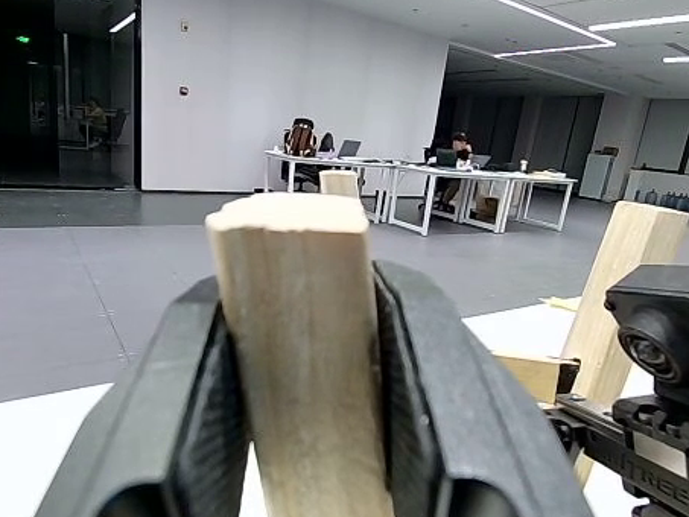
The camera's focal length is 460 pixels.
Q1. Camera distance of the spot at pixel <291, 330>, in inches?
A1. Roughly 3 in.

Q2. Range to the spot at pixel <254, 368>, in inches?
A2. The depth is 3 in.

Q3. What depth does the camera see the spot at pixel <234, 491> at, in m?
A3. 0.08 m from the camera.

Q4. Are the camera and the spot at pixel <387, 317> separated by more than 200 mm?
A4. no

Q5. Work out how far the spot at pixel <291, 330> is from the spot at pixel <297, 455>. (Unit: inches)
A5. I'd say 1 in.

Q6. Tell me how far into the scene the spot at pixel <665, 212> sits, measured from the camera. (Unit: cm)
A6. Somewhere near 24 cm.

